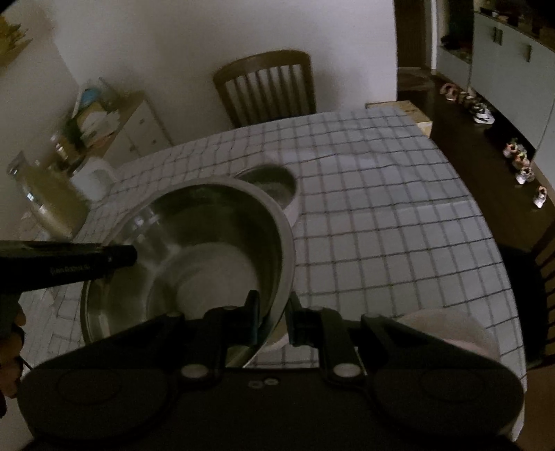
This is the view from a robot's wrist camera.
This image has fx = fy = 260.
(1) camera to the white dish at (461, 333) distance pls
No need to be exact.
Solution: Around 24 centimetres.
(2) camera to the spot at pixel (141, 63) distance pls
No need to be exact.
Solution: Around 93 centimetres.
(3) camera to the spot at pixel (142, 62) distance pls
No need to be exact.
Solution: Around 92 centimetres.
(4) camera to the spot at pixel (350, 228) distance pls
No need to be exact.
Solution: Around 40 centimetres.
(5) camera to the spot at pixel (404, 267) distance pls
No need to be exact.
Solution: Around 34 centimetres.
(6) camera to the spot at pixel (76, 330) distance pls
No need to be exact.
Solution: Around 40 centimetres.
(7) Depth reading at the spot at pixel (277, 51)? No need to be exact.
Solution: Around 94 centimetres.
